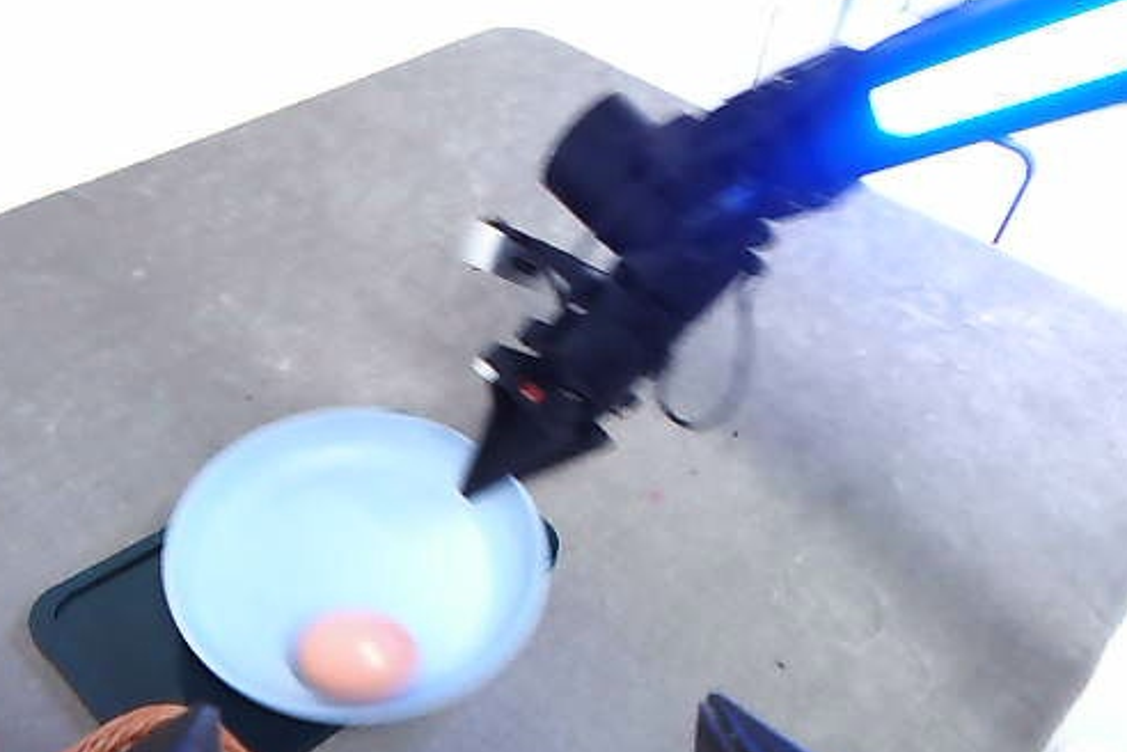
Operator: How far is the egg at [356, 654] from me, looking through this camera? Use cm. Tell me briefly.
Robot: The range from the camera to the egg at [356, 654] is 54.2 cm.
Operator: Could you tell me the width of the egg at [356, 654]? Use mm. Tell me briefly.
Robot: Width-wise, the egg at [356, 654] comes in at 64 mm.
